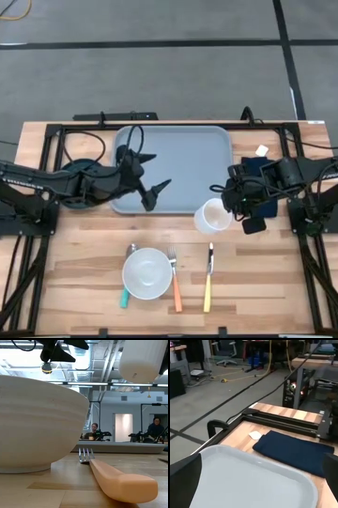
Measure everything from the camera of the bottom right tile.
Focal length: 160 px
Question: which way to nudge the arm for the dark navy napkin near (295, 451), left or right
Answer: right

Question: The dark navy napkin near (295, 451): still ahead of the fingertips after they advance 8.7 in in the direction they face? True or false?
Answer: true

